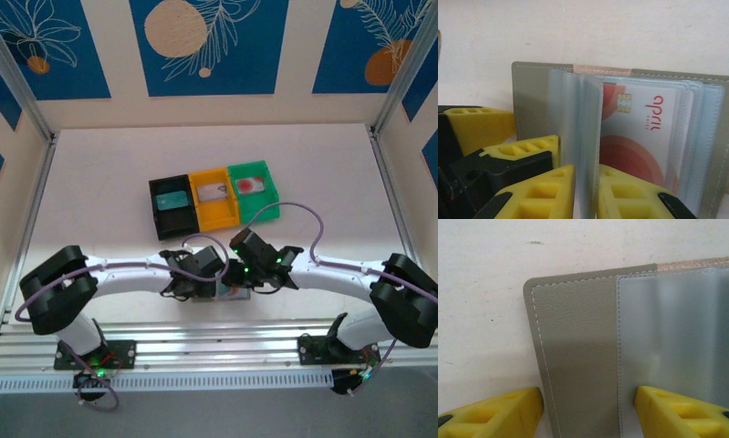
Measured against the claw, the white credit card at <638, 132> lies right.
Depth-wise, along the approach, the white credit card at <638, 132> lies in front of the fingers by 18 mm.
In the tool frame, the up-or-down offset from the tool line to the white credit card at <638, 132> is 14 mm up.
